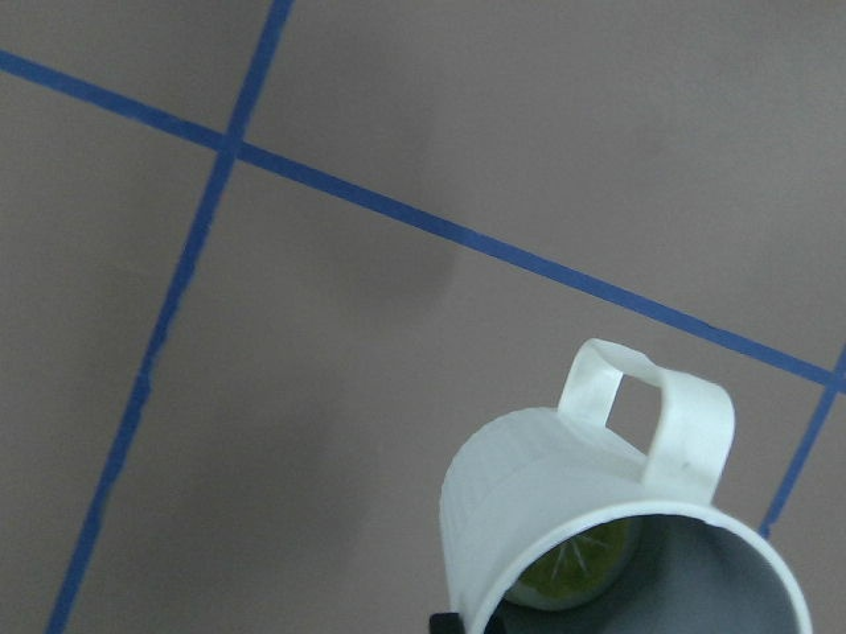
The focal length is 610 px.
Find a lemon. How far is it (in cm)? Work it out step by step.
Position in the image: (574, 571)
Edges: (512, 603), (636, 541)
Size in pixels = √((636 - 512)² + (603 - 541)²) = 139 px
Actual size ≈ 5.0 cm
Depth = focal length × actual size / size in pixels = 610 × 5.0 / 139 = 21.9 cm
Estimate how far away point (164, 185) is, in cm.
32.8
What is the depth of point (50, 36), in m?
0.31
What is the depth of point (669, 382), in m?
0.18
